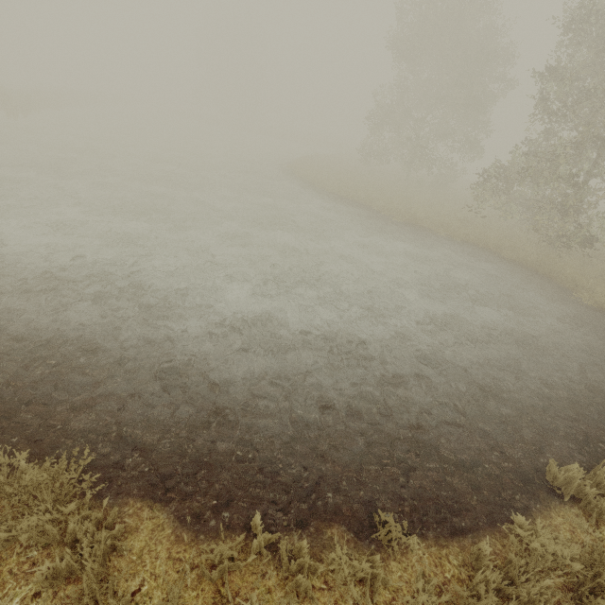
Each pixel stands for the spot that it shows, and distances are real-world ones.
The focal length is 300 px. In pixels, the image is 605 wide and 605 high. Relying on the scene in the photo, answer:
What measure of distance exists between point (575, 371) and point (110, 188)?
17.0 meters

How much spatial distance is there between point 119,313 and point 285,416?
4.06m

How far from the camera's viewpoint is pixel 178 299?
6.92 metres

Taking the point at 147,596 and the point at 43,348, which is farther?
the point at 43,348

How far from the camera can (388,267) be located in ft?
34.8

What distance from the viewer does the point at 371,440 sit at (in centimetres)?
455

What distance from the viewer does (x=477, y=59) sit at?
1852 cm

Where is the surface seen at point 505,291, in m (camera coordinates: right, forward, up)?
(6.95, 10.38, 0.37)

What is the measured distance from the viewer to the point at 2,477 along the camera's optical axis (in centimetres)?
293

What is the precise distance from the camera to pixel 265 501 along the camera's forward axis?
11.8ft

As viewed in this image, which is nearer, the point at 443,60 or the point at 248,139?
the point at 443,60

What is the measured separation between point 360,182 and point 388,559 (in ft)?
74.5

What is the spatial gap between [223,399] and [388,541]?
9.32 ft

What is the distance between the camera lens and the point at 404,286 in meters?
9.45

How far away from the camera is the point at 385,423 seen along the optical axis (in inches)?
192

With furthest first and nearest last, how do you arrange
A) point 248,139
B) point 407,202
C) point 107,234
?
1. point 248,139
2. point 407,202
3. point 107,234

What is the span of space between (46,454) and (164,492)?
5.02 ft

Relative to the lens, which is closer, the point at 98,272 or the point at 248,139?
the point at 98,272

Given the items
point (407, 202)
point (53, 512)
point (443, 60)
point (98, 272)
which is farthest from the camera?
point (443, 60)

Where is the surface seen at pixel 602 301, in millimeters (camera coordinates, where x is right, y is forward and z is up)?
(10170, 10250, 48)
